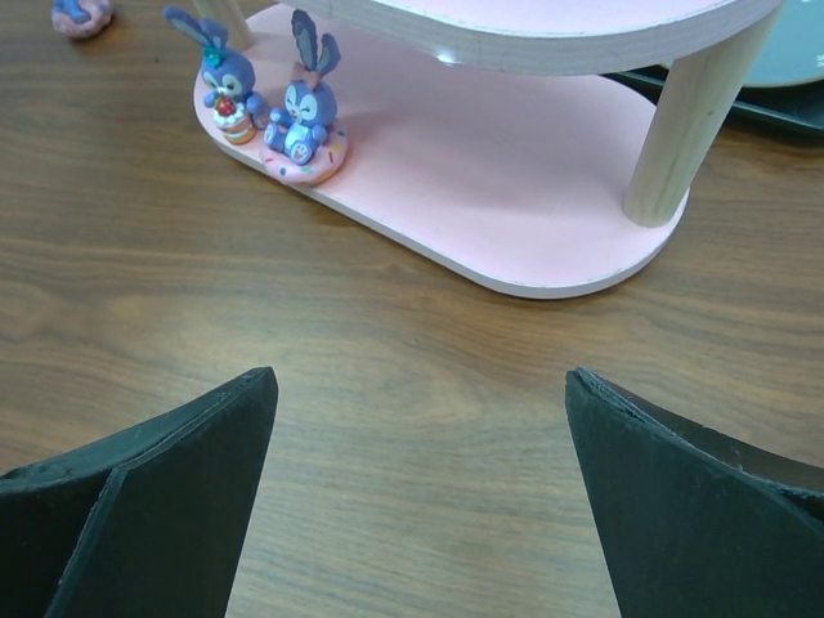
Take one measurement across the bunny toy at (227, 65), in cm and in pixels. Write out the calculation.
Real span ≈ 3.4 cm
Edge pixels: (202, 77), (245, 57)
Span in the image = √((245 - 202)² + (77 - 57)²) = 47 px
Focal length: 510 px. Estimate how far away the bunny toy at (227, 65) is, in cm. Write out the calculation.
Distance = focal length × real span / span in the image = 510 × 3.4 / 47 = 36.9 cm
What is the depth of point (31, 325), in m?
0.37
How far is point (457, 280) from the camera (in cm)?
33.9
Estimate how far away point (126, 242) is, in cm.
39.3
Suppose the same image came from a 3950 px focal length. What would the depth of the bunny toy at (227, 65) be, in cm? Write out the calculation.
Distance = focal length × real span / span in the image = 3950 × 3.4 / 47 = 285.7 cm
